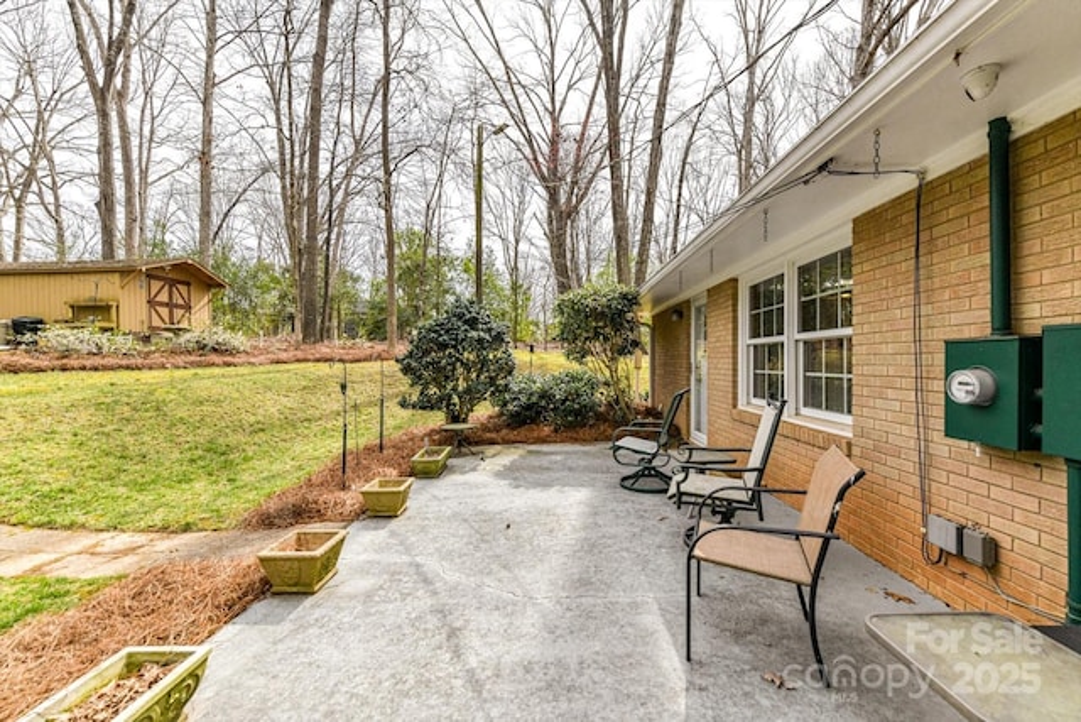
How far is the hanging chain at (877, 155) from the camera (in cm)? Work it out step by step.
Edges: (878, 128), (876, 176)
True size: about 24.7 cm
Size in the image = sqrt((878 - 876)^2 + (176 - 128)^2) = 48 px
Focal length: about 480 px
Distance = focal length * true size / size in the image = 480 * 24.7 / 48 = 247.0 cm
